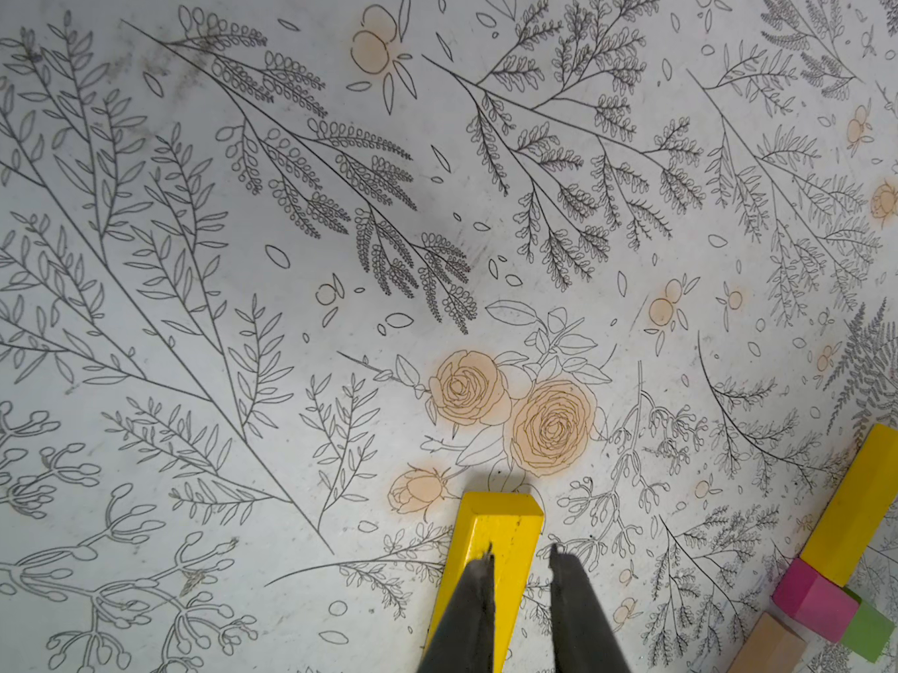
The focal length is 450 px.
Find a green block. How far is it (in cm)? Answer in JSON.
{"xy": [867, 635], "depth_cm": 29.8}
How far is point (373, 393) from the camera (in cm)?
15.1
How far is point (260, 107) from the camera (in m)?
0.122
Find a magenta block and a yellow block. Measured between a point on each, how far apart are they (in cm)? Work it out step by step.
Magenta block: at (809, 596), depth ≈ 26.0 cm
Yellow block: at (862, 499), depth ≈ 26.2 cm
Difference across the image ≈ 6.1 cm
Depth difference = 26.2 − 26.0 = 0.2 cm
Straight-line distance = √(difference across the image² + depth difference²) = √(6.1² + 0.2²) = 6.1 cm
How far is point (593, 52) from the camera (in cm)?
15.6
